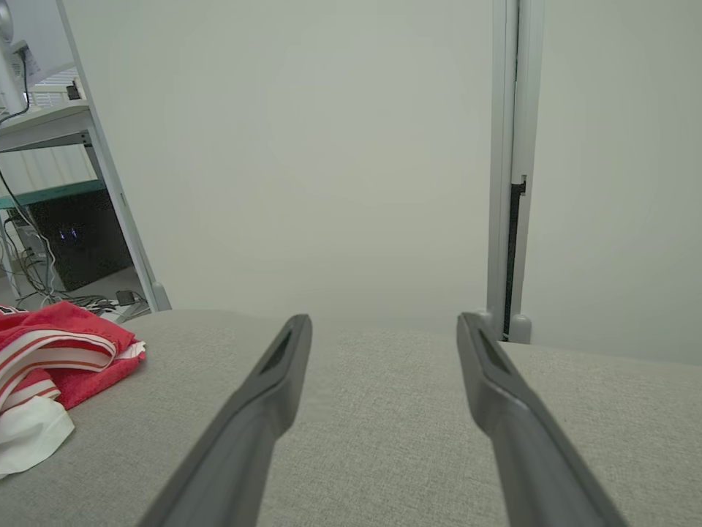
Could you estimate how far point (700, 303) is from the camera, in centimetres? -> 52.9
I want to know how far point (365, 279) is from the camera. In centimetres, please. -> 80.8
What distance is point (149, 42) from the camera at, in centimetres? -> 85.5
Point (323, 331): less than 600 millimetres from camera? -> yes
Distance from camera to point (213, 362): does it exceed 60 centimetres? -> no
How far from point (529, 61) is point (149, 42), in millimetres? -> 803
